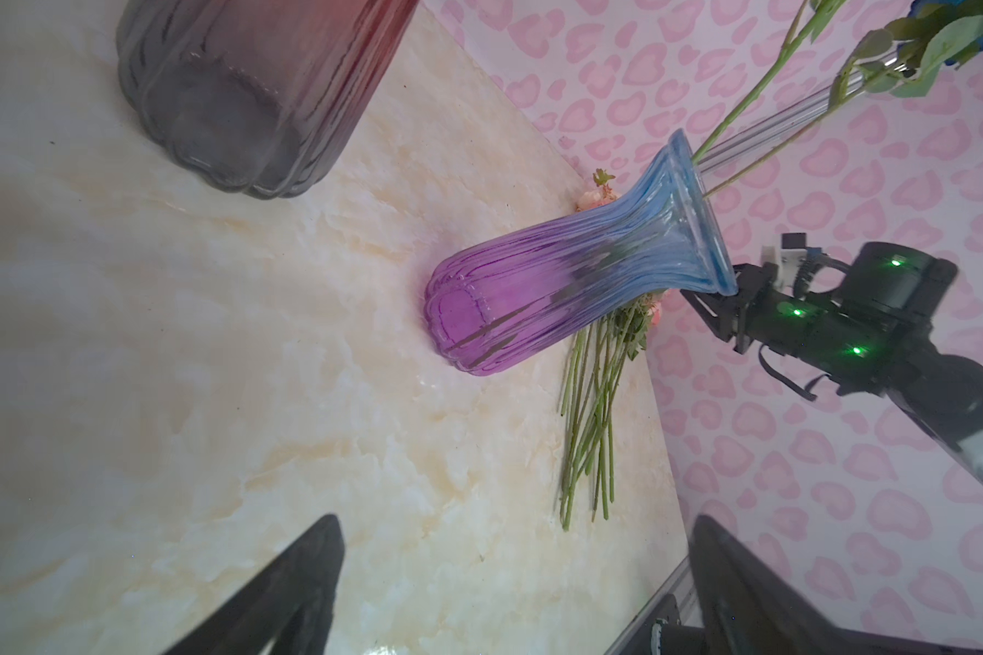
1. I need to know whether the vase seen at (x=524, y=288) is less than 0.08 m from the hand's fingertips. (yes/no)
no
